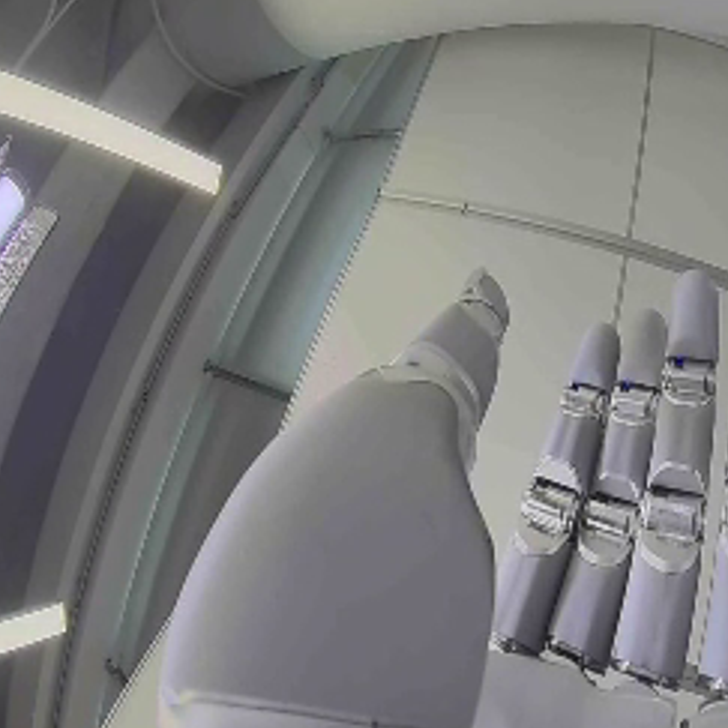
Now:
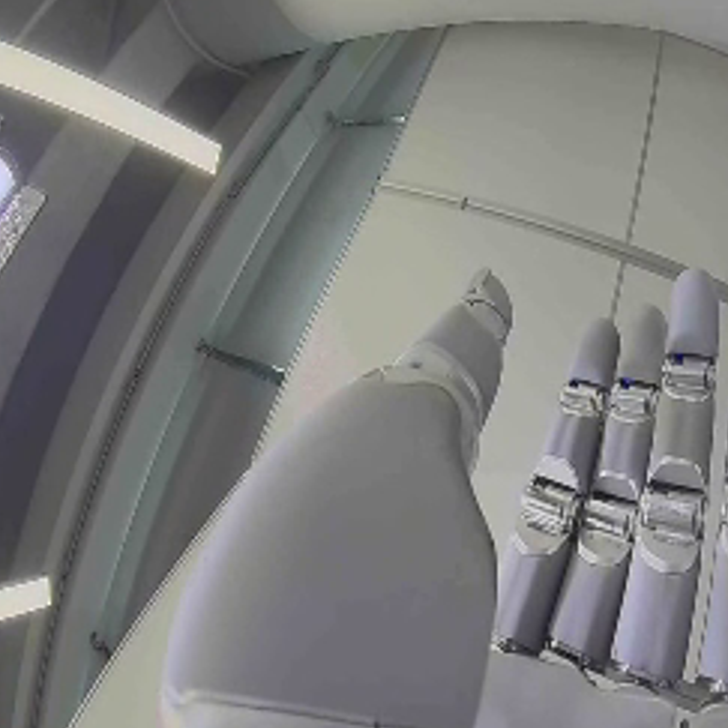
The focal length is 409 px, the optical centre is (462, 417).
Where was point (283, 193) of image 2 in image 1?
[283, 210]
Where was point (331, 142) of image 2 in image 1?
[329, 157]
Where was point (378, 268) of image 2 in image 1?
[383, 278]
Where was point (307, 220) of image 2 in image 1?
[308, 235]
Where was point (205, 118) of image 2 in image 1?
[204, 139]
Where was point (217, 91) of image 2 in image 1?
[214, 112]
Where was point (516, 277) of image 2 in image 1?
[520, 278]
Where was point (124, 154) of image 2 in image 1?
[125, 178]
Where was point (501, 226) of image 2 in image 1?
[504, 229]
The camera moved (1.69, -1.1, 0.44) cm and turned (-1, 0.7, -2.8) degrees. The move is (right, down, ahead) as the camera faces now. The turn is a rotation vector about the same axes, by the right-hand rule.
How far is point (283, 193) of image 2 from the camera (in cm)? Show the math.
Same point in image 1: (283, 210)
Lens distortion: too large to triangulate
Depth ≈ 180.9 cm
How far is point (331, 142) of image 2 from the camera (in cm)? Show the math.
Same point in image 1: (329, 157)
Lens distortion: too large to triangulate
Depth ≈ 186.0 cm
